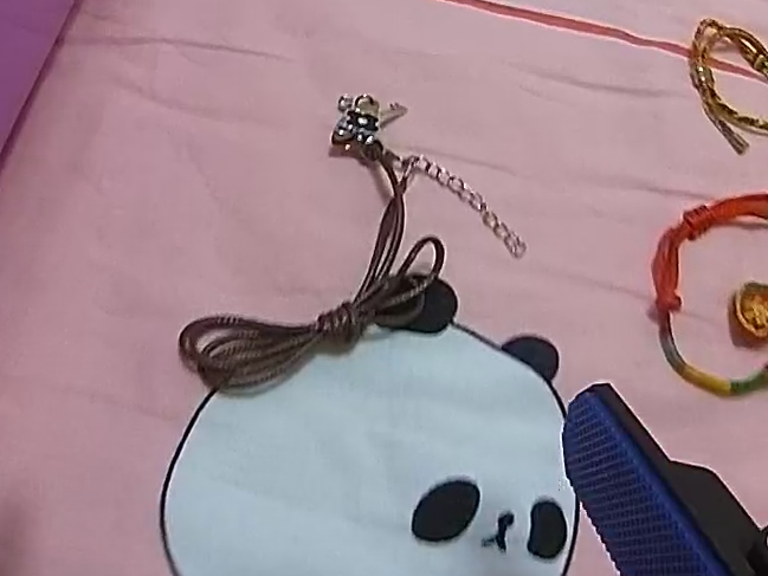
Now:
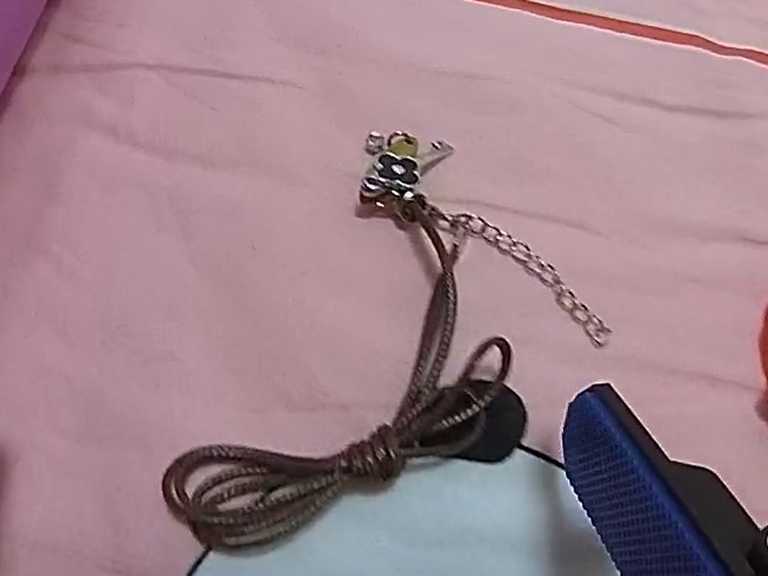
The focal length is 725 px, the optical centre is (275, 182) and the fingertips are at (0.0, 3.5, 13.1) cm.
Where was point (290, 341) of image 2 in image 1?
[277, 242]
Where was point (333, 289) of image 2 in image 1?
[310, 206]
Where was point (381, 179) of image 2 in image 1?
[348, 127]
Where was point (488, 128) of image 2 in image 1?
[437, 95]
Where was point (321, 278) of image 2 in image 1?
[301, 199]
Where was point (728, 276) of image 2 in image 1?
[629, 213]
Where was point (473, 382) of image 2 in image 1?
[415, 273]
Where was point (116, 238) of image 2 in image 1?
[143, 167]
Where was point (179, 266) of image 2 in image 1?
[192, 188]
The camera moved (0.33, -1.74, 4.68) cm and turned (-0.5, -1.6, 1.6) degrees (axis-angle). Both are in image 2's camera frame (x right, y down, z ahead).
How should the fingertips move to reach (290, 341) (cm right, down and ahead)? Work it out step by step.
In image 1: (277, 242)
Lens distortion: small
With the camera's turn undone = (277, 242) rotated by (0.5, 1.6, -1.6) degrees = (299, 235)
Disparity in y = 235 - 341 = -106 px
Pixels from centre = 235 - 182 = 53 px
Depth = (focal length × move down - pixels from centre × move ahead) / disparity = (725 × (-1.74) - 53 × 4.68) / (-106) = (-1261.5 - 248.04) / (-106) = -1509.54 / (-106) = 14.2 cm
Right of the camera = (x - centre x) × depth / focal length = (290 - 275) × 14.2 / 725 = 0.3 cm
Down from the camera = (y - centre y) × depth / focal length = (341 - 182) × 14.2 / 725 = 3.1 cm
Offset = (right, down, depth) - fingertips = (0.3, 3.1, 14.2) - (0.0, 3.5, 13.1) = (0.3, -0.4, 1.1) cm
Between the fingers? maybe
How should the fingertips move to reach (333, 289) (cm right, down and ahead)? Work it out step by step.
In image 1: (310, 206)
Lens distortion: small
With the camera's turn undone = (310, 206) rotated by (0.5, 1.6, -1.6) degrees = (331, 198)
Disparity in y = 198 - 289 = -91 px
Pixels from centre = 198 - 182 = 16 px
Depth = (focal length × move down - pixels from centre × move ahead) / disparity = (725 × (-1.74) - 16 × 4.68) / (-91) = (-1261.5 - 74.88) / (-91) = -1336.38 / (-91) = 14.7 cm
Right of the camera = (x - centre x) × depth / focal length = (333 - 275) × 14.7 / 725 = 1.2 cm
Down from the camera = (y - centre y) × depth / focal length = (289 - 182) × 14.7 / 725 = 2.2 cm
Offset = (right, down, depth) - fingertips = (1.2, 2.2, 14.7) - (0.0, 3.5, 13.1) = (1.2, -1.3, 1.6) cm
Between the fingers? no
